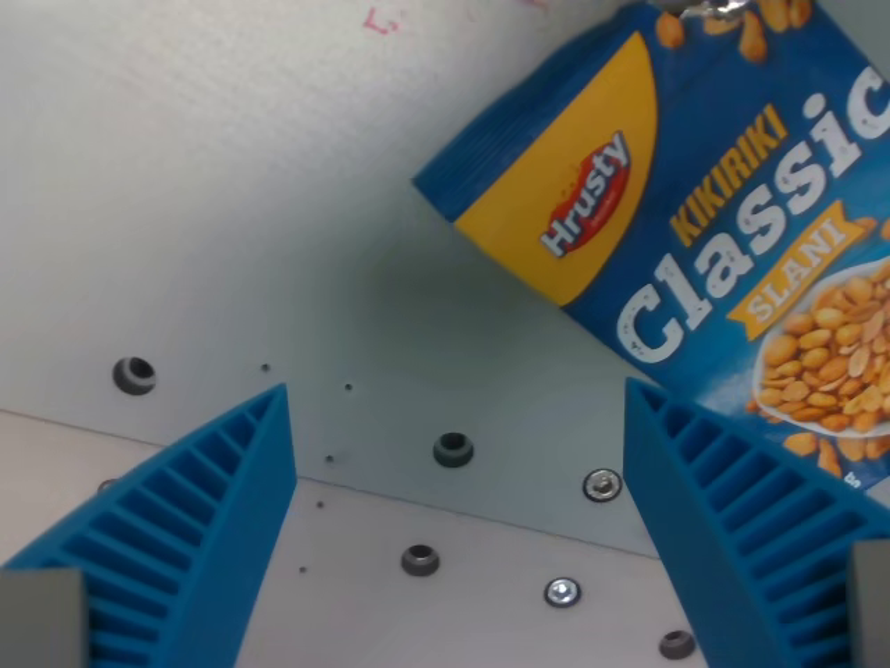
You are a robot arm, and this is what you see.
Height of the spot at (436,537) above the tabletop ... 0.0 centimetres
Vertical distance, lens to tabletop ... 32.8 centimetres
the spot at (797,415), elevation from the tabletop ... 2.3 centimetres
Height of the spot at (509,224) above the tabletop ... 3.5 centimetres
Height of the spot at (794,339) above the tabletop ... 3.3 centimetres
